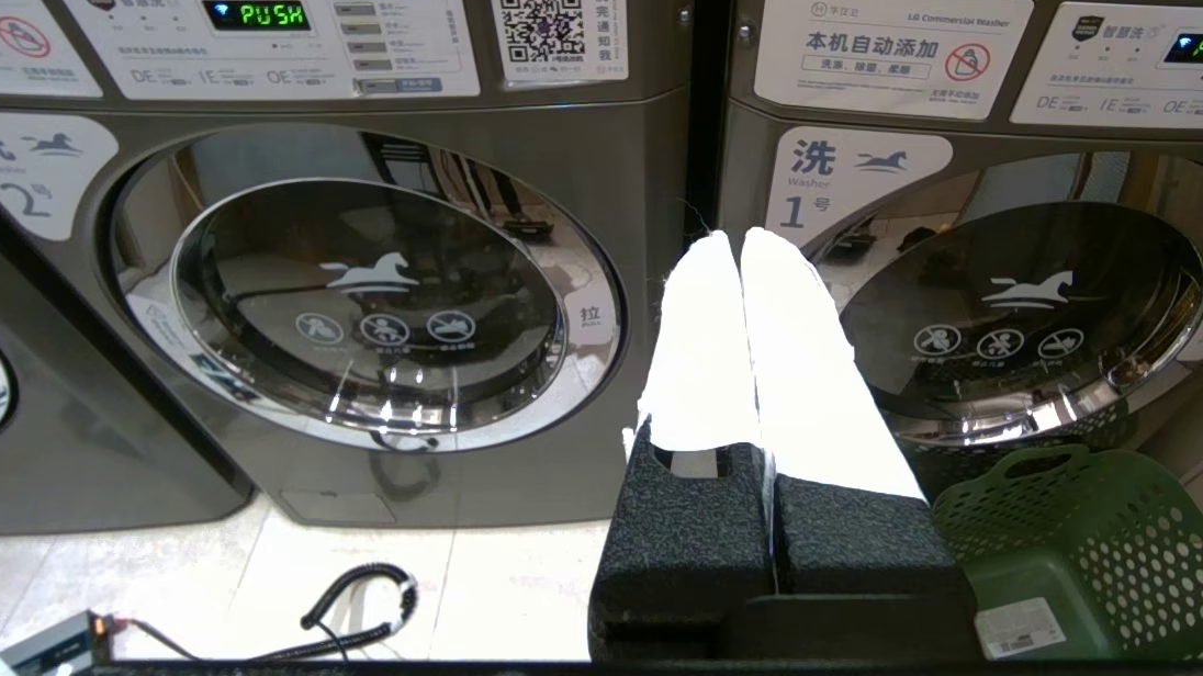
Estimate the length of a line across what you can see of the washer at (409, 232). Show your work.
True size ≈ 63.3 cm
Edges: (29, 241), (681, 226)
Size in pixels = √((681 - 29)² + (241 - 226)²) = 652 px
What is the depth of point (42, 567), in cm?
116.2
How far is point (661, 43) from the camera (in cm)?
57.8
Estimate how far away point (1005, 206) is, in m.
0.667
